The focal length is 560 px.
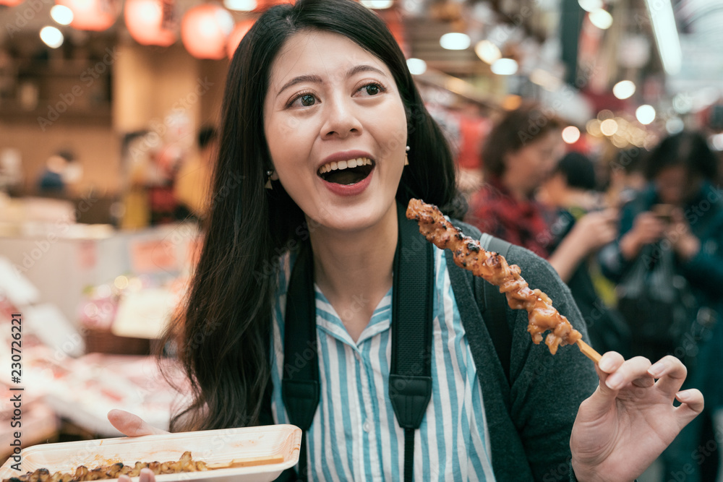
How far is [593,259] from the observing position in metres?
5.15

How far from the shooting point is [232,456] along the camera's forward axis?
4.84 feet

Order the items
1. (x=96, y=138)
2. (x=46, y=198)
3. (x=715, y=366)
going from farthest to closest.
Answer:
(x=96, y=138), (x=46, y=198), (x=715, y=366)

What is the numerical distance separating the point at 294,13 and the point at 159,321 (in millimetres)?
3252

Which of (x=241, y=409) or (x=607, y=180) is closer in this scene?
(x=241, y=409)

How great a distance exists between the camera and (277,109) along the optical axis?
68.7 inches

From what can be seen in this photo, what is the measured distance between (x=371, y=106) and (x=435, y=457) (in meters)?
1.09

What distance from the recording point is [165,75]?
10.7 meters

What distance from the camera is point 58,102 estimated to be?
1241cm

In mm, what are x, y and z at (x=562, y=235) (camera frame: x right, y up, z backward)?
(1536, 39, -4250)

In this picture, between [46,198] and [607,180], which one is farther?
[607,180]

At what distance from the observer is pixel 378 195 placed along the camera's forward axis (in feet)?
5.58

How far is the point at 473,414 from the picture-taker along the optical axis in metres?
1.73

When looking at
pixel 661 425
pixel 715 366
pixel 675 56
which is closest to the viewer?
pixel 661 425

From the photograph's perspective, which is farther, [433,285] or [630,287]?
[630,287]

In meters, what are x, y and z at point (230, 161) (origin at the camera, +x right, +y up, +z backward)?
(-0.46, 0.28, -1.94)

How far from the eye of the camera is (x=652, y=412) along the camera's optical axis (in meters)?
1.42

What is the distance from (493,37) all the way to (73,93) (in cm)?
923

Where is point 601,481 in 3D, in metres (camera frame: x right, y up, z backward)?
(0.62, -0.62, -1.44)

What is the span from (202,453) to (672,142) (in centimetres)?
408

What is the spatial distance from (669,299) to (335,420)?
3068 millimetres

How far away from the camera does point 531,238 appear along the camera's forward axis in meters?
4.07

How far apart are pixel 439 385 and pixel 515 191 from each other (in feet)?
9.47
